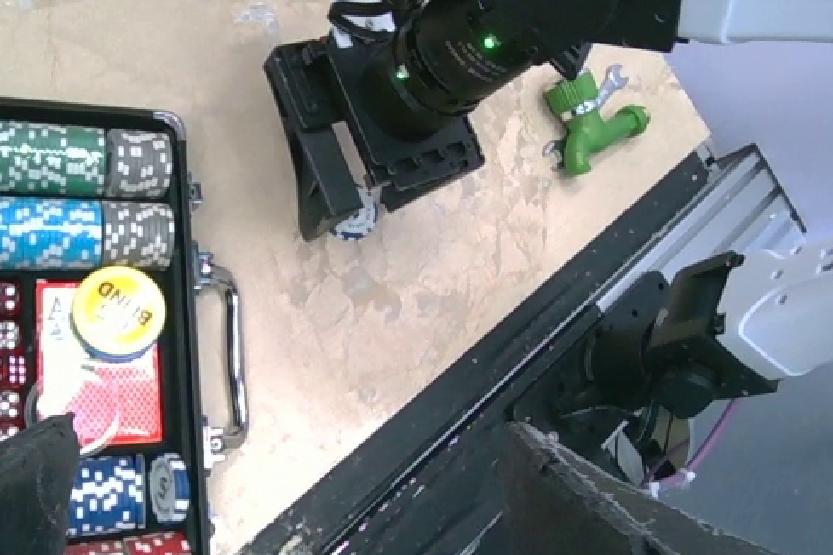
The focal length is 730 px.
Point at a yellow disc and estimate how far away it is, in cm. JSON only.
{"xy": [118, 303], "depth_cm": 40.2}
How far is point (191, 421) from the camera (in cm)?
41.4
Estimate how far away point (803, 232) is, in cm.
70.5
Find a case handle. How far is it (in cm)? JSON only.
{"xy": [213, 278], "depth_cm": 44.9}
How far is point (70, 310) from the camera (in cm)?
40.2
